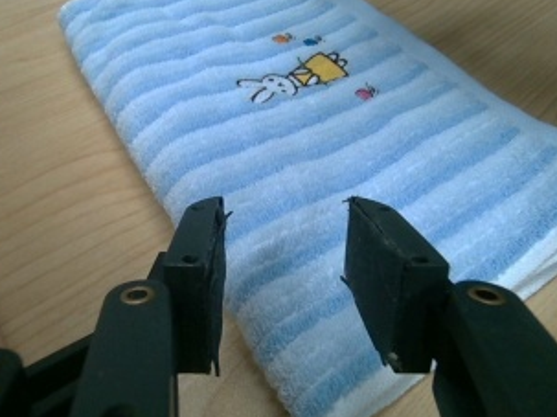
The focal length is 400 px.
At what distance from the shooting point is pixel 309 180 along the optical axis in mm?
159

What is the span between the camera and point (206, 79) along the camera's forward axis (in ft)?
0.621

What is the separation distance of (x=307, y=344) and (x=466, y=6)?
25.2 cm

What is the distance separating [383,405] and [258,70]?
0.514 feet

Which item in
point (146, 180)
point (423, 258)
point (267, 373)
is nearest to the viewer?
point (423, 258)

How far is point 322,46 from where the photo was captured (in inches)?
8.49

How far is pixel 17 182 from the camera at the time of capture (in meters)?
0.171

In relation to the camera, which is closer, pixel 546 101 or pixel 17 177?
pixel 17 177

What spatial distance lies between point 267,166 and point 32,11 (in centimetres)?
22.2

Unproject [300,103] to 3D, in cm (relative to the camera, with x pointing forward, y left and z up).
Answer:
(18.8, -1.0, 4.9)

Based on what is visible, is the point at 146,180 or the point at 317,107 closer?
the point at 146,180

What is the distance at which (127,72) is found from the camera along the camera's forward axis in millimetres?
191

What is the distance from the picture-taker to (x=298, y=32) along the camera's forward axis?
0.224 m

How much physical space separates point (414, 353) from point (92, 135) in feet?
0.573

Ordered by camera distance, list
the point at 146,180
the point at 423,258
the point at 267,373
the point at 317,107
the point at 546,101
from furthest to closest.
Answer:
the point at 546,101
the point at 317,107
the point at 146,180
the point at 267,373
the point at 423,258

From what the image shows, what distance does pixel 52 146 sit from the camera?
7.28 inches

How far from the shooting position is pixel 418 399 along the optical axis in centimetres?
12.9

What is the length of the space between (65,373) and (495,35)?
28.0cm

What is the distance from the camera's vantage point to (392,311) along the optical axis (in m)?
0.078

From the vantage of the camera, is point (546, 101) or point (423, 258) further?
point (546, 101)

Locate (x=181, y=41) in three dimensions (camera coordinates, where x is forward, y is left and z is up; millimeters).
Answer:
(209, 52, 89)

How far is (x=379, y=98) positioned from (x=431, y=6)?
12.0 centimetres

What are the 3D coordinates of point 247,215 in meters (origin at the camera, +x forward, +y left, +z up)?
(0.143, 0.011, -0.003)
